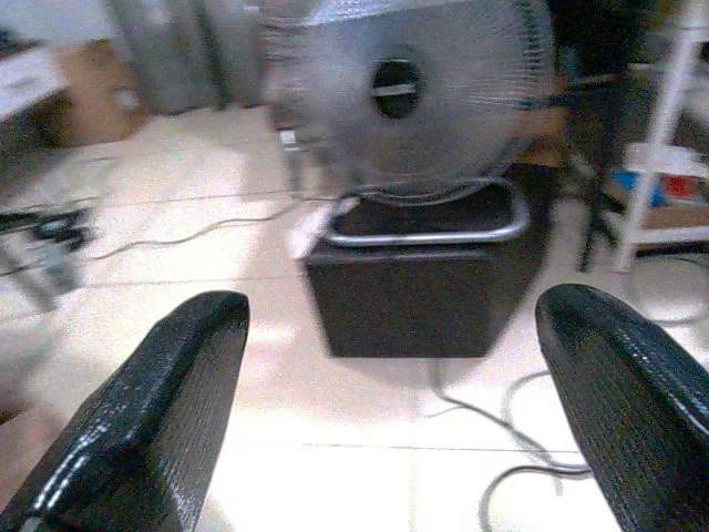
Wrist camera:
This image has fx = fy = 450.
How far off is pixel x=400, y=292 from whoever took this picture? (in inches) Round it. It's roughly 37 in from the lens.
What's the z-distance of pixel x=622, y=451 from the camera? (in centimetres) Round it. Roughly 7 cm.
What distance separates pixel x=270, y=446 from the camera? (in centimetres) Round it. Approximately 96 cm.
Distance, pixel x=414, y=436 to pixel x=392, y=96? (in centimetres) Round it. Approximately 65 cm.
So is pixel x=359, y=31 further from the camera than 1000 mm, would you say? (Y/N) N
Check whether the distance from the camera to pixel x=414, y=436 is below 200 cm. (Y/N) Y
